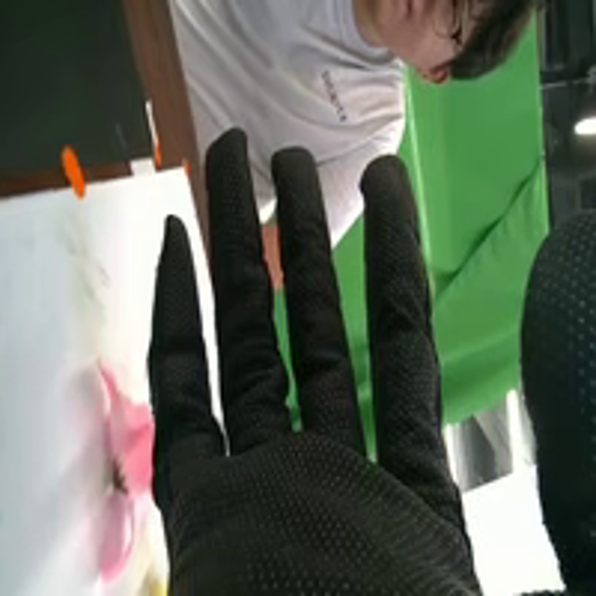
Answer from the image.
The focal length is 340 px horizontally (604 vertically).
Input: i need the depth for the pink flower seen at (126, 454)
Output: I'd say 19 centimetres.
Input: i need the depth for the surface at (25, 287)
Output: I'd say 17 centimetres.
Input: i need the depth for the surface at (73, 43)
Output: I'd say 23 centimetres.
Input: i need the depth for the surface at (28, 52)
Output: I'd say 19 centimetres.
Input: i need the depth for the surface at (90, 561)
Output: I'd say 18 centimetres.
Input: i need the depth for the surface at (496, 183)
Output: I'd say 125 centimetres.
